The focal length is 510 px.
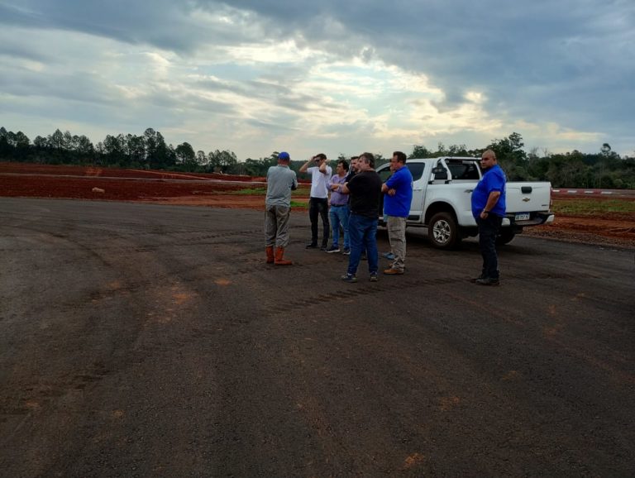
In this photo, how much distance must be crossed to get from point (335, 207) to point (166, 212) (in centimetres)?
999

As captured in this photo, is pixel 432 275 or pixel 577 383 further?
pixel 432 275

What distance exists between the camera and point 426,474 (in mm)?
2807

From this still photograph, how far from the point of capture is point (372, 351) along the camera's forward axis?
4652 mm

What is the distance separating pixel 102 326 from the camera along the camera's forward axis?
521cm

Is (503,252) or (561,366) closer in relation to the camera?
(561,366)

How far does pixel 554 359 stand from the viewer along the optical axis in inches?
181

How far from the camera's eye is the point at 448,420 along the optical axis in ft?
11.2

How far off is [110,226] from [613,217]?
16.8 meters

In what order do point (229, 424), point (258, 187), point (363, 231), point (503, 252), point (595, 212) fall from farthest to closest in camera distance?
1. point (258, 187)
2. point (595, 212)
3. point (503, 252)
4. point (363, 231)
5. point (229, 424)

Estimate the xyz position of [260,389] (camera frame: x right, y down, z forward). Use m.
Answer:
(-0.43, 1.12, 3.83)

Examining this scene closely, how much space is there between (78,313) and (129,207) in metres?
15.8

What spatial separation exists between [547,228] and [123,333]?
14.2 metres

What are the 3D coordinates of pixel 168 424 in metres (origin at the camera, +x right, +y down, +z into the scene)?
(-0.96, 1.19, 3.29)

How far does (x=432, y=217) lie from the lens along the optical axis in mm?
11086

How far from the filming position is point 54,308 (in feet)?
19.1

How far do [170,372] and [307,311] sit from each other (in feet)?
6.97

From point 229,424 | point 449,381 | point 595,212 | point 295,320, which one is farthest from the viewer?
point 595,212

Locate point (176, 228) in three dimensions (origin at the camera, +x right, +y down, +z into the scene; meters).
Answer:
(-3.64, -0.27, 13.30)

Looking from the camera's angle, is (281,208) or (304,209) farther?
(304,209)

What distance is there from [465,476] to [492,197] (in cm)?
523

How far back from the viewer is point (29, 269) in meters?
7.89

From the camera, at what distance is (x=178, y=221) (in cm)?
1516
